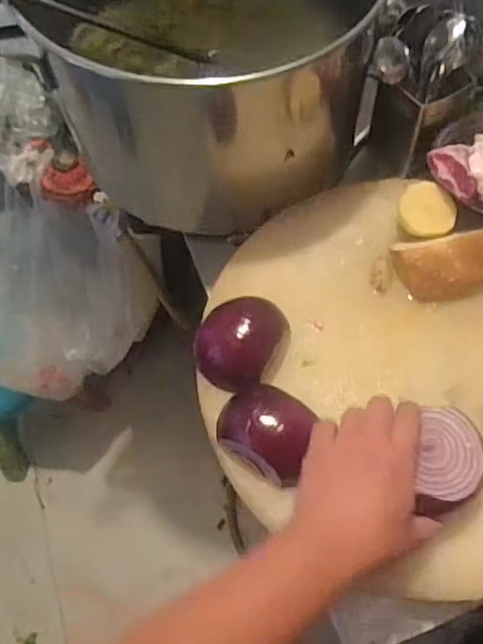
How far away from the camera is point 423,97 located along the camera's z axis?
61.9 cm

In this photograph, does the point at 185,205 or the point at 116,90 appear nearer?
the point at 116,90

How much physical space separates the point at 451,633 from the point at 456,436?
856 millimetres

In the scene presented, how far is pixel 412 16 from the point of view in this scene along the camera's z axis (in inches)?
22.77

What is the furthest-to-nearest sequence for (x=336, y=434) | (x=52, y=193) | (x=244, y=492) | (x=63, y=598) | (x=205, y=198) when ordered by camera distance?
(x=63, y=598), (x=52, y=193), (x=205, y=198), (x=244, y=492), (x=336, y=434)

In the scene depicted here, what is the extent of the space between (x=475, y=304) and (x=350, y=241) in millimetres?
136

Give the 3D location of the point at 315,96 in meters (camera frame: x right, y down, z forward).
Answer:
(0.071, -0.212, 0.568)

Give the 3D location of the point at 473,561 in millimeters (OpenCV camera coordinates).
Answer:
(181, 187, 459)

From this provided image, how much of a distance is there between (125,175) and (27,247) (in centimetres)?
41.4

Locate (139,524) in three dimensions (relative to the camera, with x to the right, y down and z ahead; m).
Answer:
(-0.217, 0.439, 1.332)

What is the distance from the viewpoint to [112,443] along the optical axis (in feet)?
4.386

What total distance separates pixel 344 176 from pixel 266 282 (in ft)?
0.660

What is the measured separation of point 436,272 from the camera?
1.824ft

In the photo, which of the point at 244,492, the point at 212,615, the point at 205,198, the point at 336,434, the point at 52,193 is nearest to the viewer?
the point at 212,615

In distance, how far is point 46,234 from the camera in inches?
38.34

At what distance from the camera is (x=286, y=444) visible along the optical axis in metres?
0.477

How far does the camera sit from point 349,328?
1.858ft

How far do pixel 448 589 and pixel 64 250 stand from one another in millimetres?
744

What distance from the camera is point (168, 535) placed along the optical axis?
1.328 metres

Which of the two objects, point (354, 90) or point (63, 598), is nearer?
point (354, 90)

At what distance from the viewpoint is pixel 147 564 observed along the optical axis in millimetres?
1315

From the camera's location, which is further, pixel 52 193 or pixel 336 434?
pixel 52 193

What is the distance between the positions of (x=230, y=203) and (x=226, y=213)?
1.3cm
